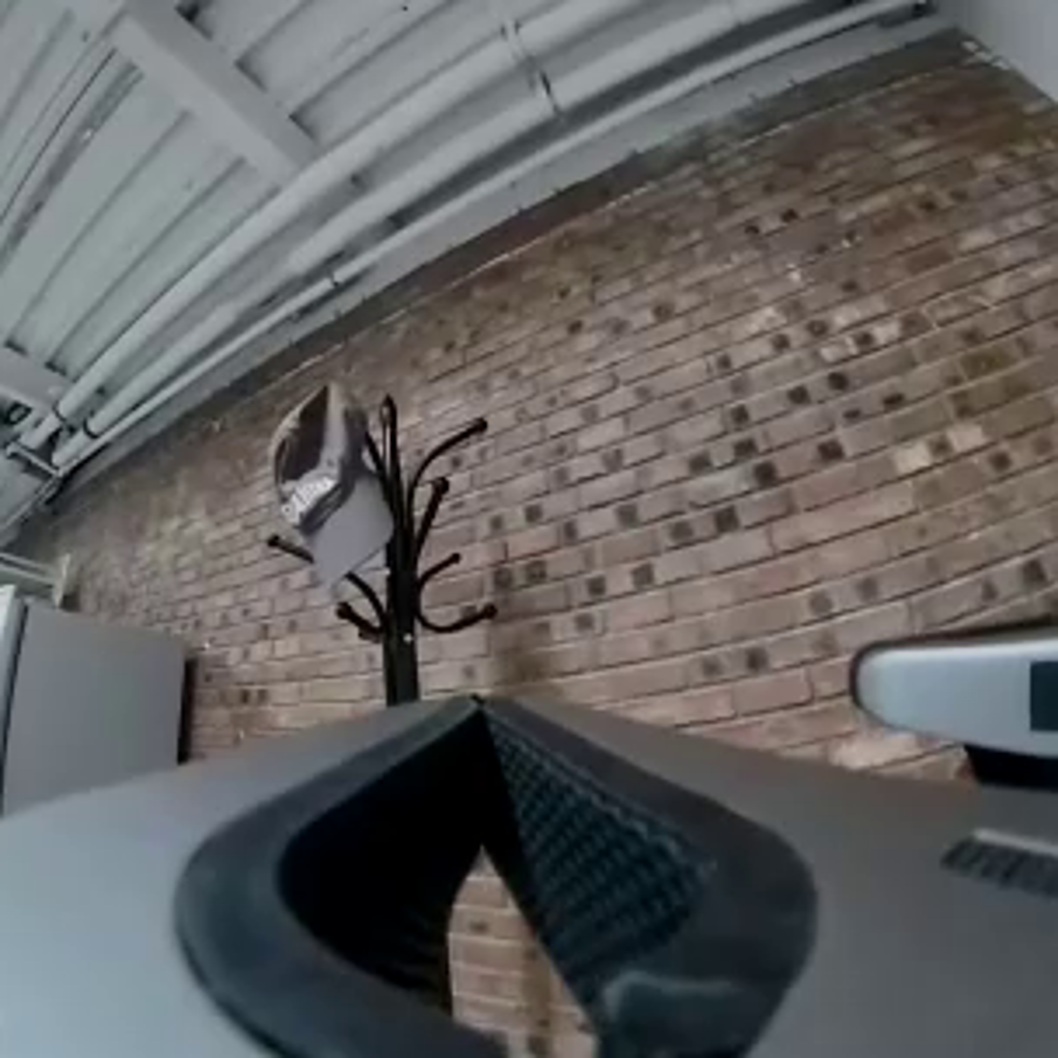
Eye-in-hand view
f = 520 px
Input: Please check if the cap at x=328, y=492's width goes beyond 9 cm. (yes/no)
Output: yes
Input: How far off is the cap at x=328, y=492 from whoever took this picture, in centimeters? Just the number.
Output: 63.5
